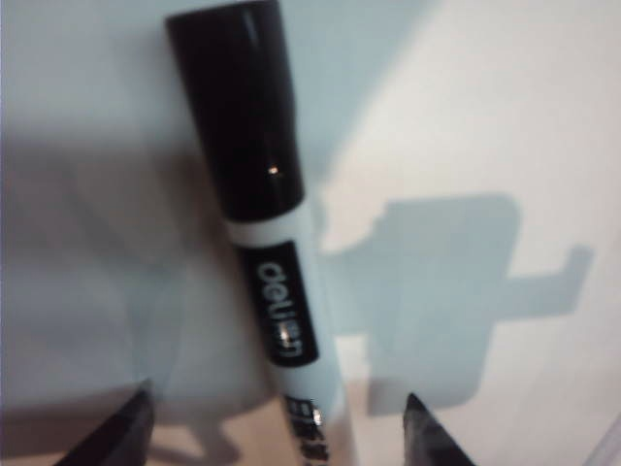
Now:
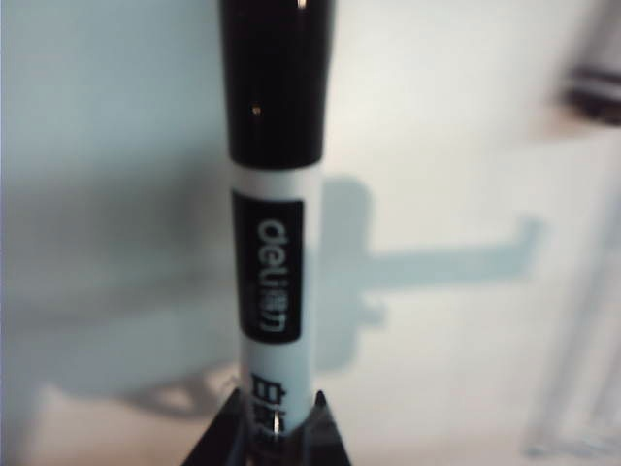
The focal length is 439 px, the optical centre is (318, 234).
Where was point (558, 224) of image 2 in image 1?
out of view
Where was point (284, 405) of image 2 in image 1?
moved
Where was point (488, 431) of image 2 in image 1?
out of view
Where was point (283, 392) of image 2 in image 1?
moved
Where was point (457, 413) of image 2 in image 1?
out of view
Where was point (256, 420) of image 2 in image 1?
on the gripper
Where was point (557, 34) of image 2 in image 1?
out of view
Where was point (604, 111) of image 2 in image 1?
out of view
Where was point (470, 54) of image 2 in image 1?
out of view
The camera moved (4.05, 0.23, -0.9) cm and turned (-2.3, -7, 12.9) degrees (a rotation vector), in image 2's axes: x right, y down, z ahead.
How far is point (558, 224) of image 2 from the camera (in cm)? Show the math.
In image 1: out of view, so can't triangulate
Depth ≈ 11.4 cm
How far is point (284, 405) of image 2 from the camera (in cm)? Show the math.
In image 1: it moved, so can't triangulate
Depth ≈ 7.6 cm
